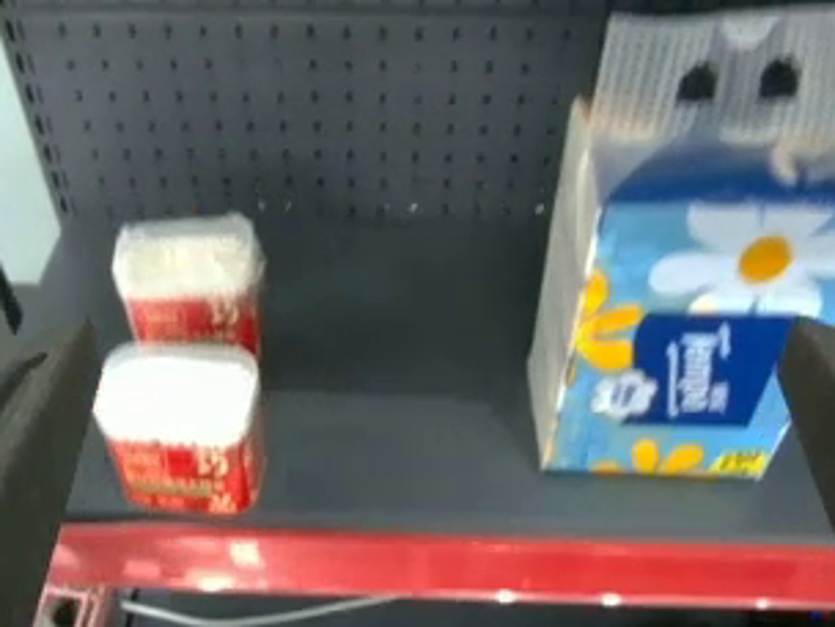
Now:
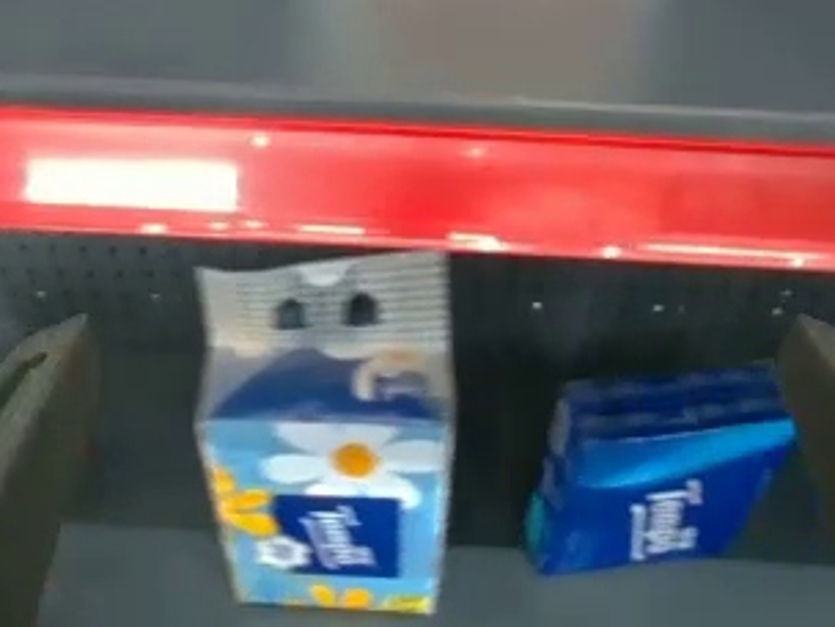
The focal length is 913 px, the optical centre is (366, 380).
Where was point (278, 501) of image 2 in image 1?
[646, 323]
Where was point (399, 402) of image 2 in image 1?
[827, 186]
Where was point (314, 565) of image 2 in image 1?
[655, 412]
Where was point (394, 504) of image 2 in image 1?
[784, 323]
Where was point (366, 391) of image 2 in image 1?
[788, 172]
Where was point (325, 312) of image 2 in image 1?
[737, 83]
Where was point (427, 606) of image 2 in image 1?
[760, 467]
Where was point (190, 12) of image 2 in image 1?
out of view
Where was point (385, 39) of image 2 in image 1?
out of view
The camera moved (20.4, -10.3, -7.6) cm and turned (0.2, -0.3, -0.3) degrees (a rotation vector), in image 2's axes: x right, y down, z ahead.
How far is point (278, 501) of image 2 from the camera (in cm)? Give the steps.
Same point in image 1: (646, 323)
Lens distortion: small
Without the rotation = (646, 323) rotated by (-0.2, 0.3, 0.3) degrees = (651, 328)
Disparity in x = 651 - 278 = 373 px
Pixels from centre = 651 - 366 = 285 px
Depth = (focal length · move right - pixels from centre · move ahead) / disparity = (913 · 20.4 - 285 · (-7.6)) / 373 = (18625.2 - (-2166)) / 373 = 20791.2 / 373 = 55.7 cm
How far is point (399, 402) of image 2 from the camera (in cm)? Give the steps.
Same point in image 1: (827, 186)
Lens distortion: small
Without the rotation = (827, 186) rotated by (-0.2, 0.3, 0.3) degrees = (834, 191)
Disparity in x = 834 - 399 = 435 px
Pixels from centre = 834 - 366 = 468 px
Depth = (focal length · move right - pixels from centre · move ahead) / disparity = (913 · 20.4 - 468 · (-7.6)) / 435 = (18625.2 - (-3556.8)) / 435 = 22182 / 435 = 51.0 cm
